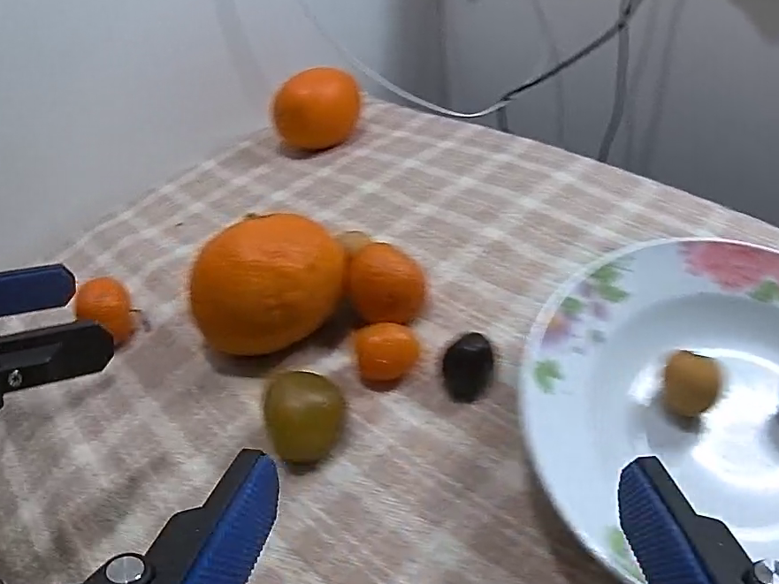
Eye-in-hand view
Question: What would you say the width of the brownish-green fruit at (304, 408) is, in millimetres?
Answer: 30 millimetres

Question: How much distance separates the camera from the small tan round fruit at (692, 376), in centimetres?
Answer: 18.6 centimetres

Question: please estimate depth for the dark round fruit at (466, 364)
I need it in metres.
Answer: 0.215 metres

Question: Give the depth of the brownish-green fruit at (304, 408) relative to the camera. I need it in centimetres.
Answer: 19.0 centimetres

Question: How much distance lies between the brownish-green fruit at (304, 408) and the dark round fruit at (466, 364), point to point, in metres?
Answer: 0.066 metres

